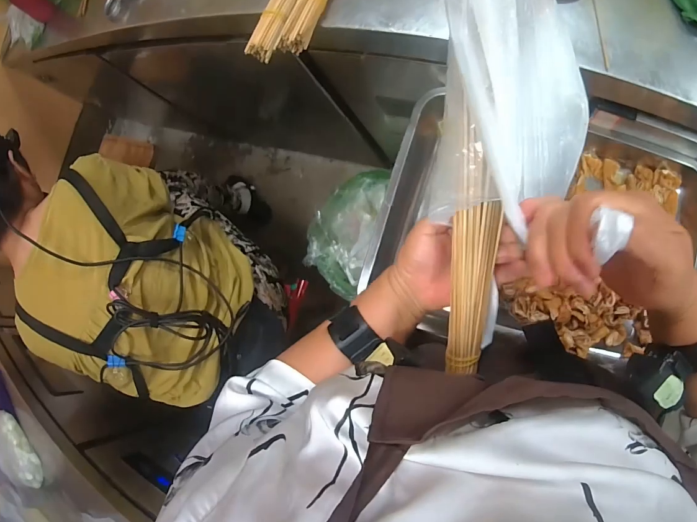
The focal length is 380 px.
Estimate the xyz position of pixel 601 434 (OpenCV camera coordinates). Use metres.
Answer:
(0.136, 0.106, 0.166)

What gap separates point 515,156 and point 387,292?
0.173 meters

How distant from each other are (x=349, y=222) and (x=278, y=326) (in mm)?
267

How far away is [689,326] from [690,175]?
0.949ft

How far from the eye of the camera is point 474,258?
0.282 meters

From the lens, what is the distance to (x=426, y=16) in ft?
1.023

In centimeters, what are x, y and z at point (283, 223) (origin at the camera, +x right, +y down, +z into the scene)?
(-22.3, -12.2, 128.1)

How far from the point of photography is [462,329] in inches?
11.68

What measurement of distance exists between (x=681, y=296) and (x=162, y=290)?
2.132ft

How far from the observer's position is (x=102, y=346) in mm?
520

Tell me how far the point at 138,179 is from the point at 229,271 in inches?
9.68

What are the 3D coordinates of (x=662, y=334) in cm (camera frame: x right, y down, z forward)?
(21.8, 6.1, 20.2)

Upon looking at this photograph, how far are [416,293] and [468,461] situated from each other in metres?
0.187

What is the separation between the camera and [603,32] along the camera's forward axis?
0.250 metres

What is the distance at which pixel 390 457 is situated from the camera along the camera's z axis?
0.189 m

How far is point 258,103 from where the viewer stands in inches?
45.27

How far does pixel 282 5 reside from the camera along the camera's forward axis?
0.331 metres

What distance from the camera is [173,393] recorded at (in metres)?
0.637
